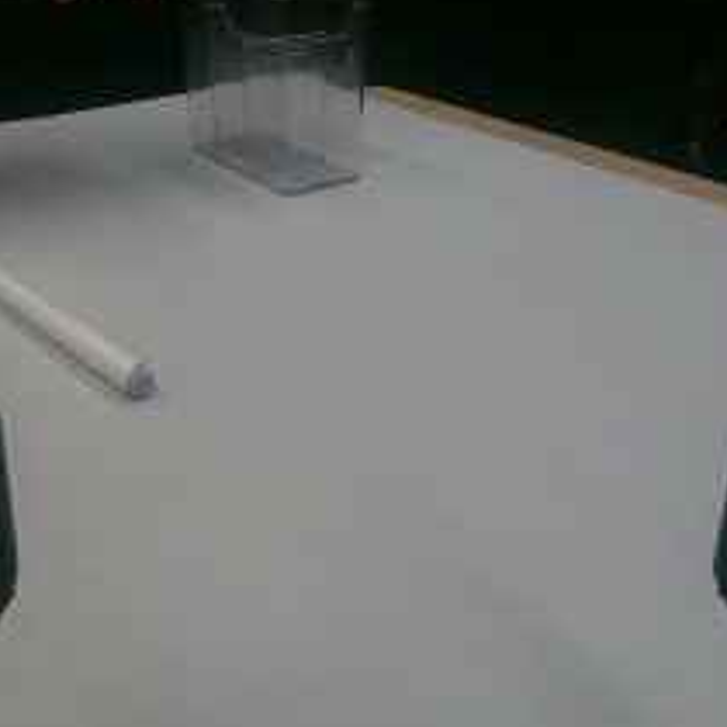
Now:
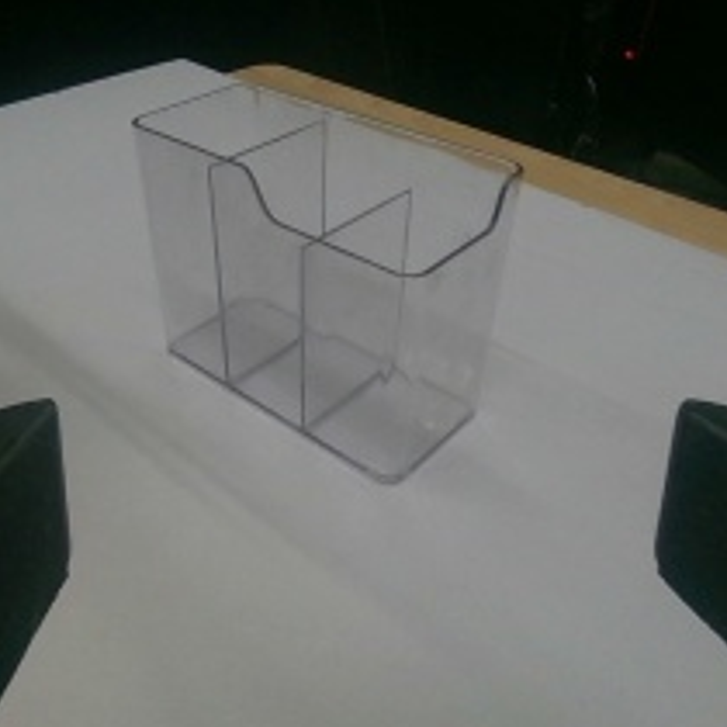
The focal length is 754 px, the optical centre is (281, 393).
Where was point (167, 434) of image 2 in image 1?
[267, 326]
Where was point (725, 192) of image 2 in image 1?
out of view
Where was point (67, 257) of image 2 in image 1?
[185, 204]
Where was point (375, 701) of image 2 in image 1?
[443, 518]
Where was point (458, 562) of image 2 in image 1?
[529, 432]
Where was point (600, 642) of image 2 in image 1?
[662, 498]
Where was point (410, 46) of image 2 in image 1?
[512, 102]
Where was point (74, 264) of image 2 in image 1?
[191, 209]
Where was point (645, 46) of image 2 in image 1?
out of view
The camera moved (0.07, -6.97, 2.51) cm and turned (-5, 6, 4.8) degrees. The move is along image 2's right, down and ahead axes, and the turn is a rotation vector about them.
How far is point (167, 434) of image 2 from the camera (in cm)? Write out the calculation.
Match in image 1: (267, 326)
Lens distortion: small
Without the rotation = (267, 326) rotated by (5, -6, -4.8) degrees = (178, 263)
Shift in y = 263 - 434 = -171 px
Pixels from centre = 263 - 393 = -130 px
Depth = (focal length * move down - pixels from centre * move ahead) / shift = (754 * (-6.97) - (-130) * 2.51) / (-171) = (-5255.38 - (-326.3)) / (-171) = -4929.08 / (-171) = 28.8 cm
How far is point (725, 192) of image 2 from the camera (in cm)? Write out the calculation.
Match in image 1: out of view, so can't triangulate
Depth: about 169.3 cm
